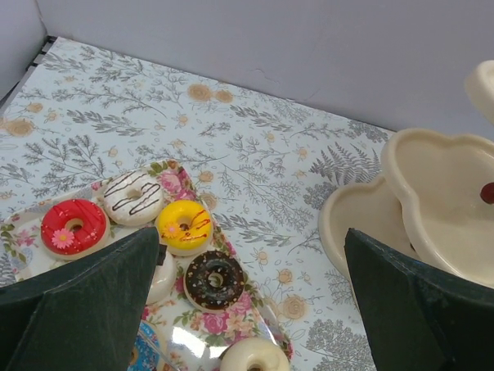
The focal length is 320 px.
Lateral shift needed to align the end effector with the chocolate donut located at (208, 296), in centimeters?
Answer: left: 4.9 cm
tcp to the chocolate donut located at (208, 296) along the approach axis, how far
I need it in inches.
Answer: 2.1 in
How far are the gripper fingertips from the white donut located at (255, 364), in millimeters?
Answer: 225 mm
